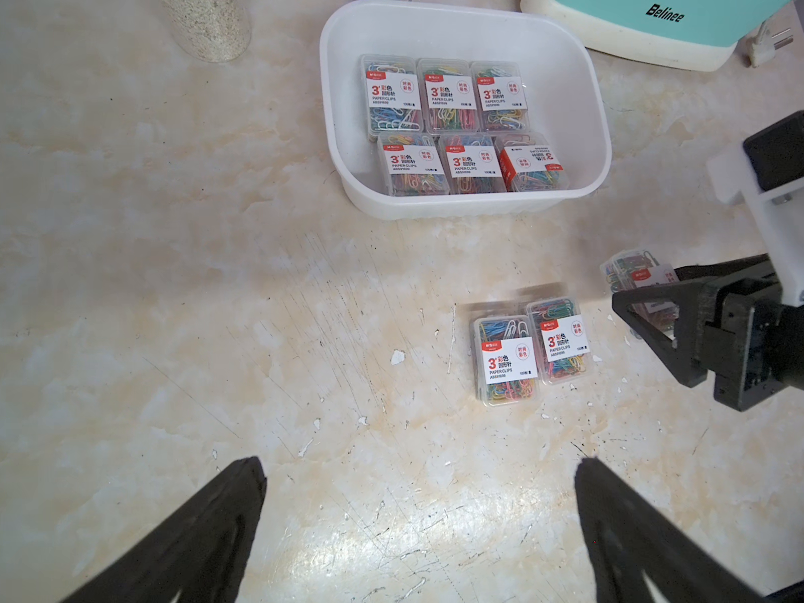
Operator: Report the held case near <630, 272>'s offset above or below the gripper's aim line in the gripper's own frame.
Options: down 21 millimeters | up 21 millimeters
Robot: down 21 millimeters
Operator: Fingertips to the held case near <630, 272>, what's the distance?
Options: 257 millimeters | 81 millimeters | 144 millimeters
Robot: 257 millimeters
